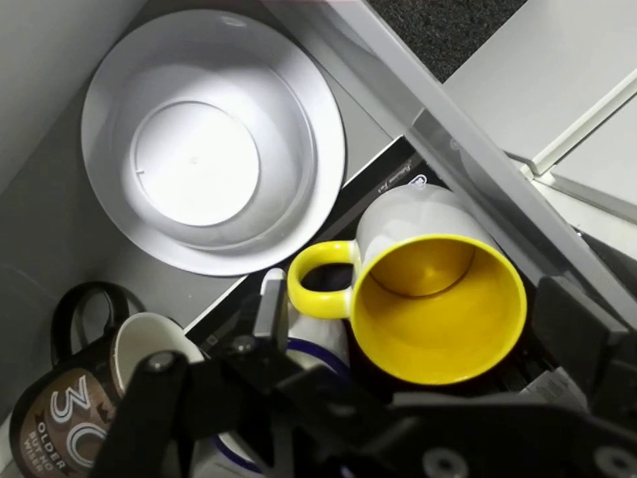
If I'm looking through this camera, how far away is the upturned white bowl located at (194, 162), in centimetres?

Roughly 24.9 centimetres.

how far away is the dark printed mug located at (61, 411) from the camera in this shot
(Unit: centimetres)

About 26.4 centimetres.

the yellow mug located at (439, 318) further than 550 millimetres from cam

no

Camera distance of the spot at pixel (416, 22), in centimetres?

It's 91.7 centimetres away.

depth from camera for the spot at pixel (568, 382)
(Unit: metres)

Its depth is about 0.308 metres.

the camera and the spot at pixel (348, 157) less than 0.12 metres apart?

no

